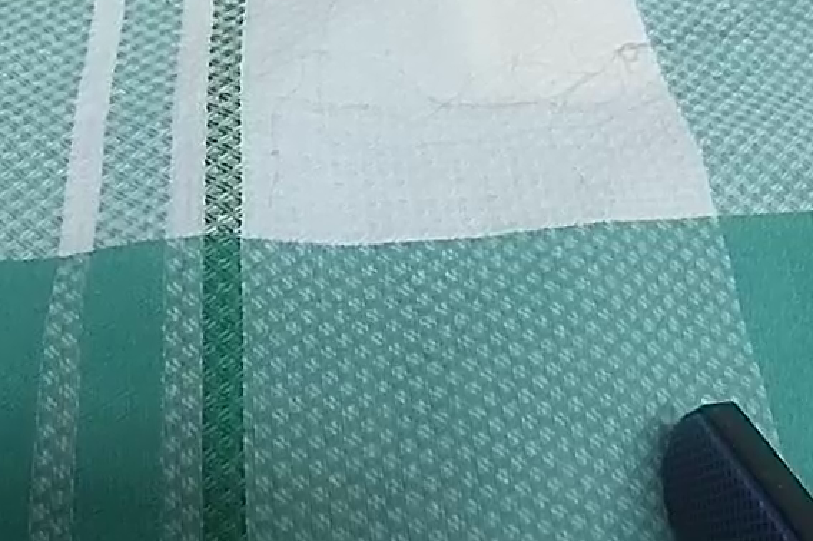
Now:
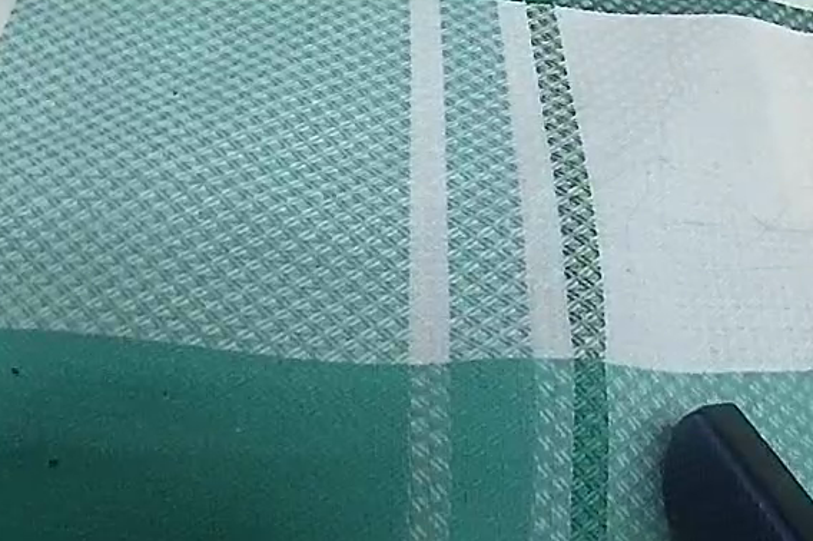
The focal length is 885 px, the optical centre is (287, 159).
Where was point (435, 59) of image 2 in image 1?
out of view
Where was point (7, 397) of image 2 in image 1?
out of view
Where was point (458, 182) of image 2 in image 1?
[121, 95]
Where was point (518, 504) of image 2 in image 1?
[149, 374]
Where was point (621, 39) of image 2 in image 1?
out of view
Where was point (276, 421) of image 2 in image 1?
out of view
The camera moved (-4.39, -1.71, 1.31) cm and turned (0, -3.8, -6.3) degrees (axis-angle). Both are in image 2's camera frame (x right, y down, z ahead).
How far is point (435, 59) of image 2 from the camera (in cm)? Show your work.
Match in image 1: out of view, so can't triangulate
Estimated depth ≈ 15.4 cm
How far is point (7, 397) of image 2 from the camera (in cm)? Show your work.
Match in image 1: out of view, so can't triangulate
Estimated depth ≈ 11.4 cm
